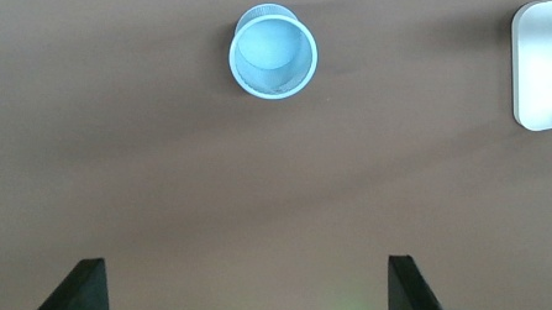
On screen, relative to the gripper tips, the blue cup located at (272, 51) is higher.
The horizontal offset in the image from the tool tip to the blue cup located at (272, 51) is 0.6 cm to the right.
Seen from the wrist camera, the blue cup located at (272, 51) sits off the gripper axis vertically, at 5.9 cm up.
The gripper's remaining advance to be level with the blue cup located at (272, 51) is 42.6 cm.
